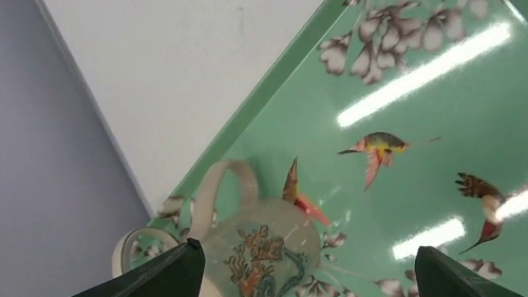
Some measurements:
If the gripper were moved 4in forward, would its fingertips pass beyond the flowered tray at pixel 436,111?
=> No
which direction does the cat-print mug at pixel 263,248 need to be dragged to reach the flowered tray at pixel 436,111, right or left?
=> Right
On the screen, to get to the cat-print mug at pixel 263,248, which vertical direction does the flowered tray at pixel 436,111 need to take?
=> Down
